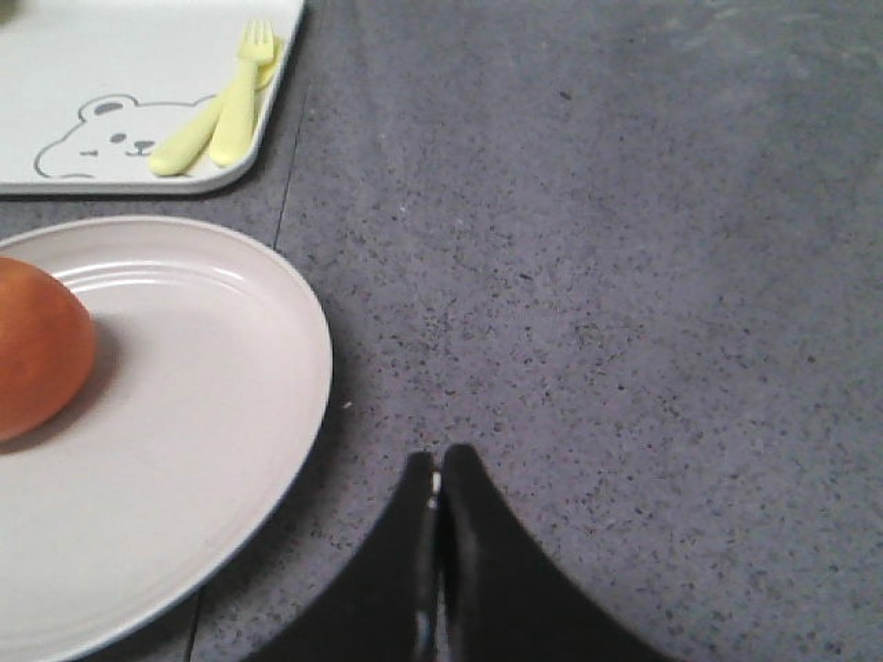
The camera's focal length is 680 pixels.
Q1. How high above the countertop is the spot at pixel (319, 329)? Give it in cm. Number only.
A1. 2.6

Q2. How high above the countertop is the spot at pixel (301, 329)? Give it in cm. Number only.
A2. 1.9

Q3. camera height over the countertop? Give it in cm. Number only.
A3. 22.7

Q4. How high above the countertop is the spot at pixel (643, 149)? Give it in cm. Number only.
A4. 0.0

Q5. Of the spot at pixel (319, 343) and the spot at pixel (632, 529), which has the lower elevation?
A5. spot at pixel (632, 529)

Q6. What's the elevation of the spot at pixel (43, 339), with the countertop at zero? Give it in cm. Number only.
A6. 4.4

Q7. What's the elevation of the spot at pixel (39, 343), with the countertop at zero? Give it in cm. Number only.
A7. 4.4

